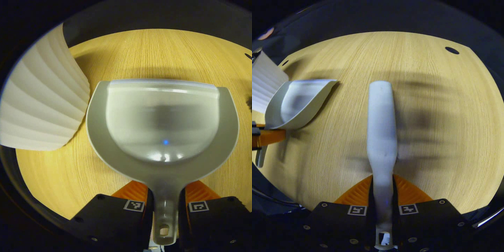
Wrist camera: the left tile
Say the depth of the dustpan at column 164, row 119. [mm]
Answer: Approximately 143 mm.
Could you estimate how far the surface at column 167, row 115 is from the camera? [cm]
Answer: Approximately 14 cm.
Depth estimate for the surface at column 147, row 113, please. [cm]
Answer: Approximately 15 cm.
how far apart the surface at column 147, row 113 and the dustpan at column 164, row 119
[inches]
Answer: Approximately 1 in.
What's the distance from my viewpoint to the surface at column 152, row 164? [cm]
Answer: Approximately 13 cm.
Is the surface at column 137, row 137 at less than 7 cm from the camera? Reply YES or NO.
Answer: NO.
